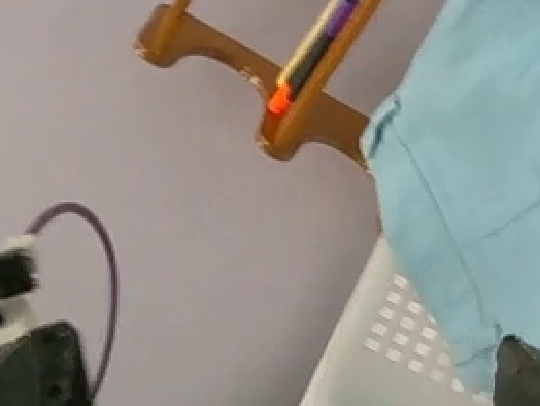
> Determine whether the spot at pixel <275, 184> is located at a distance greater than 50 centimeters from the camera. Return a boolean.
True
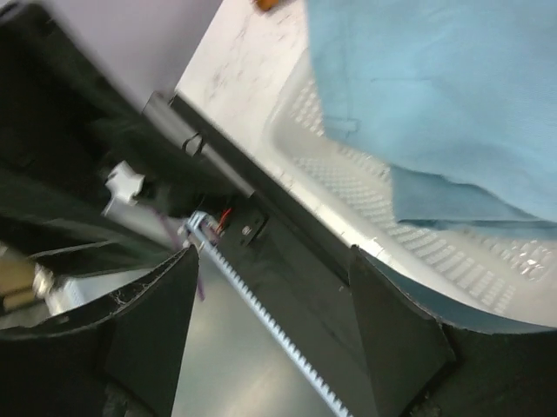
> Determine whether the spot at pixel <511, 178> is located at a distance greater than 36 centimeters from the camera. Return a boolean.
False
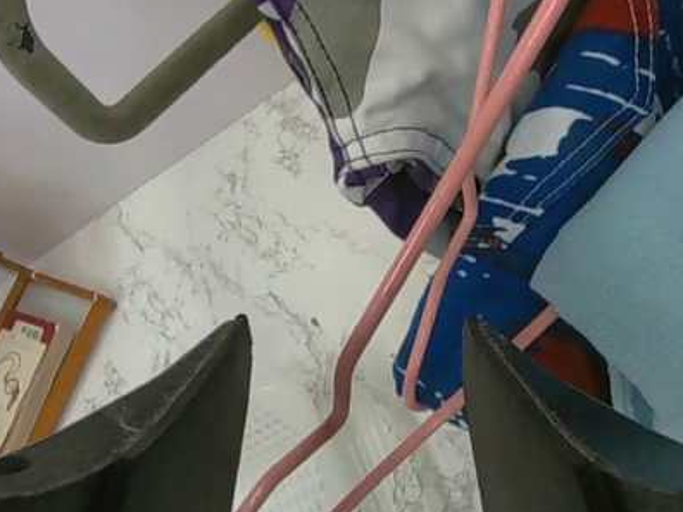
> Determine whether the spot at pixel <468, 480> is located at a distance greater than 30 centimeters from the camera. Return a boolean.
True
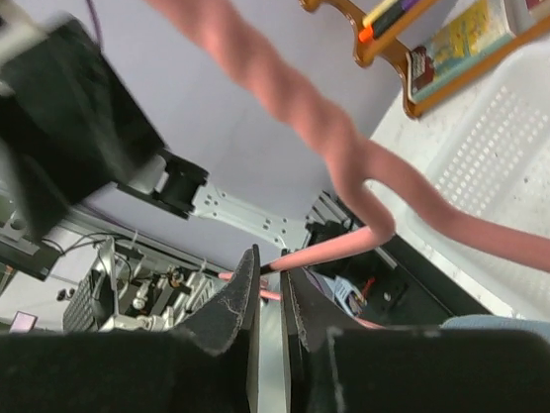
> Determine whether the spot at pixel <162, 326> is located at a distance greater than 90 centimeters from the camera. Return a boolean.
True
